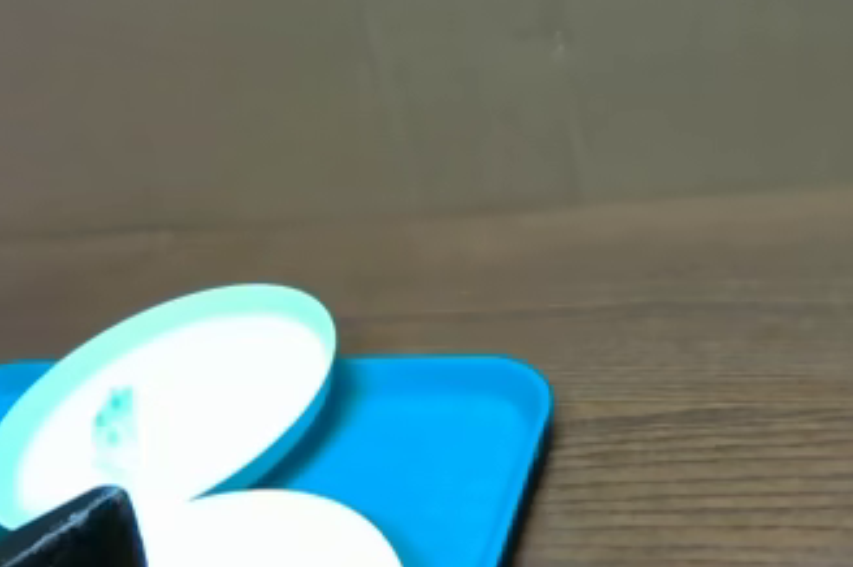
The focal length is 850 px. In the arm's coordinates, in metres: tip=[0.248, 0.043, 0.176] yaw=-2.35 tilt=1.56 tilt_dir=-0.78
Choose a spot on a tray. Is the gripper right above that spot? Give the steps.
Tray: pixel (459, 448)
Going straight down, the gripper lands: below the image
Gap right in the image: about -0.075 m
Gap up in the image: about 0.249 m
Image right, in the arm's axes = (cos(yaw), sin(yaw)) = (cos(-2.35), sin(-2.35)) = (-0.703, -0.711)
Image up, in the arm's axes = (-sin(yaw), cos(yaw)) = (0.711, -0.703)
Move = gap right * image right + gap up * image up = -0.075 * (-0.703, -0.711) + 0.249 * (0.711, -0.703) = (0.230, -0.122) m
Target = tip + move = (0.248, 0.043) + (0.230, -0.122) = (0.478, -0.079) m
Length of the move = sqrt(0.230^2 + (-0.122)^2) = 0.260 m
Lined up (within 0.02 m)? 0.260 >= 0.02, so no
